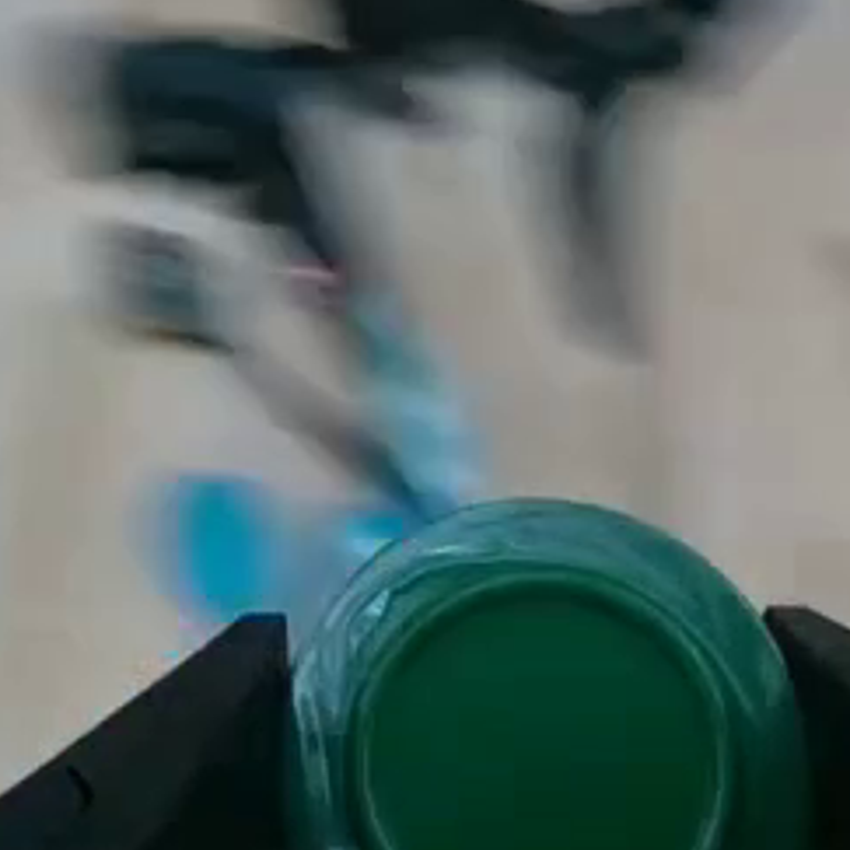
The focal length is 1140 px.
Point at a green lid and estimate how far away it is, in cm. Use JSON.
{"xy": [547, 771], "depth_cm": 8.8}
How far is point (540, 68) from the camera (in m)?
0.297
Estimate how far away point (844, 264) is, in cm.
45.9
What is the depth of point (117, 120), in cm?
26.7
